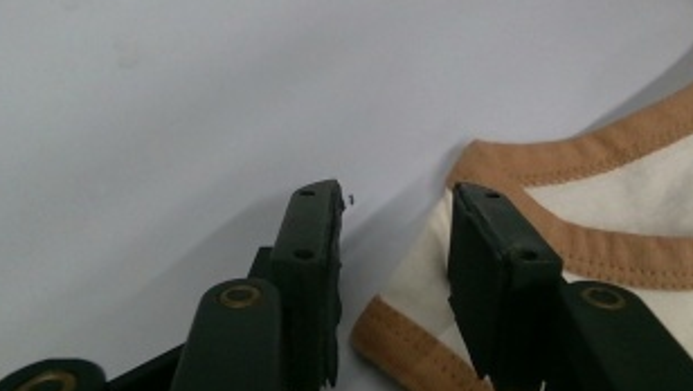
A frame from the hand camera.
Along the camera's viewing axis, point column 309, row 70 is 5.0 in out.
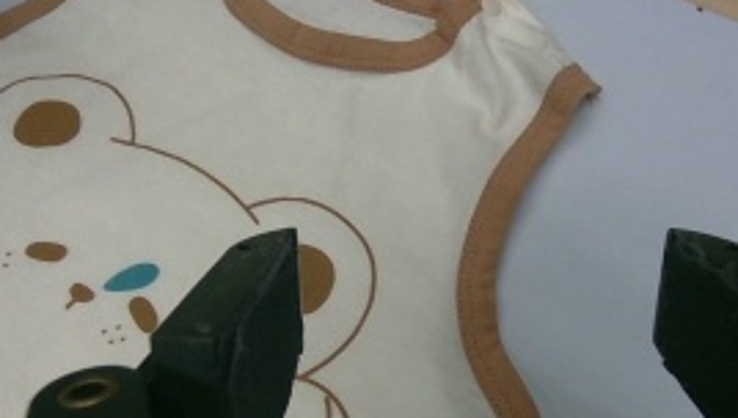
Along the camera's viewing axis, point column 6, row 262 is 7.9 in out.
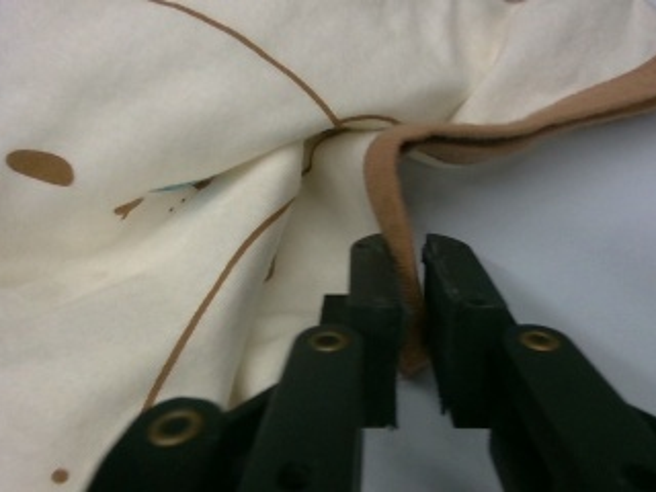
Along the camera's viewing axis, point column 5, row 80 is 3.9 in out.
